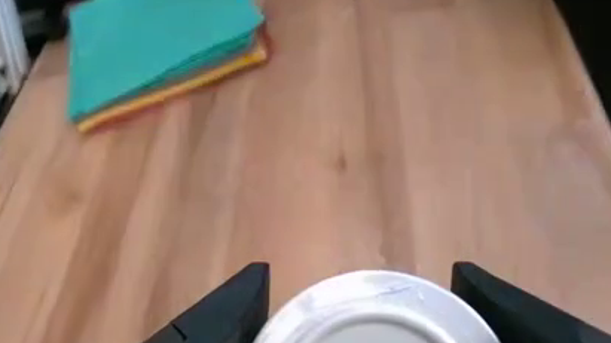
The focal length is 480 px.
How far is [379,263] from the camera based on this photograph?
0.206 meters

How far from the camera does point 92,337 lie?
0.220m

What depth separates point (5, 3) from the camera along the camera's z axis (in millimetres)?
367

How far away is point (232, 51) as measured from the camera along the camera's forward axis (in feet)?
0.997

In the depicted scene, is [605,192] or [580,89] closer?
[605,192]

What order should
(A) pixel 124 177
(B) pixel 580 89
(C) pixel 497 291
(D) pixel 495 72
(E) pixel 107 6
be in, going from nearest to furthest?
(C) pixel 497 291 < (B) pixel 580 89 < (D) pixel 495 72 < (A) pixel 124 177 < (E) pixel 107 6

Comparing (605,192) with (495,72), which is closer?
(605,192)

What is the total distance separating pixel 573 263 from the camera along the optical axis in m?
0.184

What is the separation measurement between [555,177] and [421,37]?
120 millimetres

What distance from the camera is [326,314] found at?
0.076m

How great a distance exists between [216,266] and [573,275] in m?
0.153

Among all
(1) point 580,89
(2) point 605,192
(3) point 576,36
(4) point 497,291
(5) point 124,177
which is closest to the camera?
(4) point 497,291

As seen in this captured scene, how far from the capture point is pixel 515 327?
73 millimetres

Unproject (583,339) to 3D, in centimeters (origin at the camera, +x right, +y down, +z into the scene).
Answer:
(4.0, 2.4, 6.6)

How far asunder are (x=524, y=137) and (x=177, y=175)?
0.594ft

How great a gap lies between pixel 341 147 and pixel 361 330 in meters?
0.181

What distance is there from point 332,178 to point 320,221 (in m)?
0.025

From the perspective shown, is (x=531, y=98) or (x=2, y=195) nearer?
(x=531, y=98)

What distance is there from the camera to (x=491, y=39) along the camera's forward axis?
10.66 inches

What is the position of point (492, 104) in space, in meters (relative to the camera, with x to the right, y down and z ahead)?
(0.094, -0.033, 0.242)

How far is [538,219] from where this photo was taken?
7.83 inches

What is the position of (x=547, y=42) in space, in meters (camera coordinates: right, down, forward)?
(0.130, -0.069, 0.258)

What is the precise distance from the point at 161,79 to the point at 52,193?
94mm
